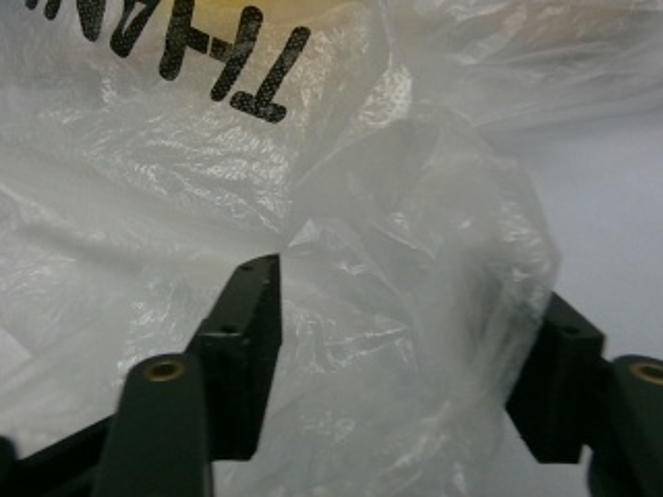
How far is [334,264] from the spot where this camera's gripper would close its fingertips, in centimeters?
4.5

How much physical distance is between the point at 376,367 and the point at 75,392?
0.101 metres

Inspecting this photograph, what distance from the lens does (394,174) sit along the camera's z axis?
166 mm

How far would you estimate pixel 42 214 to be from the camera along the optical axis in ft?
0.596

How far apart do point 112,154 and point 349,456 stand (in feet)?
0.506

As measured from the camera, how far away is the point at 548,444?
2.94 inches

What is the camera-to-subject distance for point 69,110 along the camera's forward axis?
0.650ft

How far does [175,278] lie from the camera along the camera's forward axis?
0.166 m

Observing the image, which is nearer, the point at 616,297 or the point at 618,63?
the point at 616,297

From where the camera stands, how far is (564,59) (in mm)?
178

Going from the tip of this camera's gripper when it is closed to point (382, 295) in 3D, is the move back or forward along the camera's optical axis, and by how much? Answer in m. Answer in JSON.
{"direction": "forward", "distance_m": 0.028}

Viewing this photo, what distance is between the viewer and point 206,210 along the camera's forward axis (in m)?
0.175

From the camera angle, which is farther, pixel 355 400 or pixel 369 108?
pixel 369 108

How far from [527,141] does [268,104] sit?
0.339 ft

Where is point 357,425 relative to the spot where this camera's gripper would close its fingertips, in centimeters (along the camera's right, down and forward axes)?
(-0.3, 3.6, 0.1)

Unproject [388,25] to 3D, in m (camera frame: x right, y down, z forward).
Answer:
(0.024, -0.093, 0.187)

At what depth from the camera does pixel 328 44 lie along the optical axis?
19.0 cm

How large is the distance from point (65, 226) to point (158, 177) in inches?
1.64

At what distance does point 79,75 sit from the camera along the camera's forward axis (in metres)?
0.205

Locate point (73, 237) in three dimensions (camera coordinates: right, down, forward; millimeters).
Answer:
(-102, -4, 177)

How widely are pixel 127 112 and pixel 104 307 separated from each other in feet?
0.287

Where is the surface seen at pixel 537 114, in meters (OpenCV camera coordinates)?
(0.081, -0.052, 0.175)

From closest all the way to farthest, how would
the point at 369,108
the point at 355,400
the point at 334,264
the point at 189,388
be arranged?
the point at 189,388 → the point at 355,400 → the point at 334,264 → the point at 369,108

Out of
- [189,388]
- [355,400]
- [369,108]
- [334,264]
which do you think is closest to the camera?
[189,388]

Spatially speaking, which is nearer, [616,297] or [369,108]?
[616,297]

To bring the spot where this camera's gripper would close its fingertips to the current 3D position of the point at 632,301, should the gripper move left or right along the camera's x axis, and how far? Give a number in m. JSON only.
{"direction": "right", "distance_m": 0.082}

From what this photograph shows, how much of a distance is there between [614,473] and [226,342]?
0.059 metres
